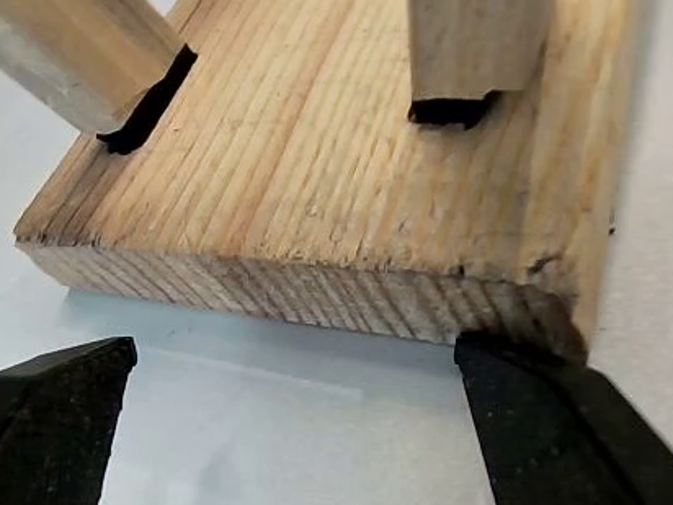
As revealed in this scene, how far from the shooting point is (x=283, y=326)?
0.12m

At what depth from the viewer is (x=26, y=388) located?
61 mm

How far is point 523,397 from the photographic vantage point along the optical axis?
0.07 meters

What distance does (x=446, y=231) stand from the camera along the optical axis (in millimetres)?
92

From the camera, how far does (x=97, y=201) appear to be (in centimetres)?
13.5

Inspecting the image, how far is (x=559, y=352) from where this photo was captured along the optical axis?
91 mm

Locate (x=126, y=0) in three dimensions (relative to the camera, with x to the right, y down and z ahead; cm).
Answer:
(-5.7, -6.8, 13.9)

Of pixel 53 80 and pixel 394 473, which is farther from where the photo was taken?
pixel 53 80

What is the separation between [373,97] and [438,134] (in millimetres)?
22

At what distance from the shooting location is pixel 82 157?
0.15m

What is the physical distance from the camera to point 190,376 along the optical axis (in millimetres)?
119

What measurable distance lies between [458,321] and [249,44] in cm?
10.9

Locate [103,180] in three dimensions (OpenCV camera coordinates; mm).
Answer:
(-67, -21, 140)

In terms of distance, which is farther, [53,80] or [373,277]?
[53,80]

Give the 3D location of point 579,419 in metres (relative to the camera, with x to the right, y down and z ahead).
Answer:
(0.030, 0.021, 0.063)

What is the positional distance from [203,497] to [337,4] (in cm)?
13.8

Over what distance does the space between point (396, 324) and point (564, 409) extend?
0.145ft

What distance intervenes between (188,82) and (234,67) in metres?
0.02

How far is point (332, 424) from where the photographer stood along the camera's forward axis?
10.2cm

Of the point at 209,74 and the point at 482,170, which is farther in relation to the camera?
the point at 209,74
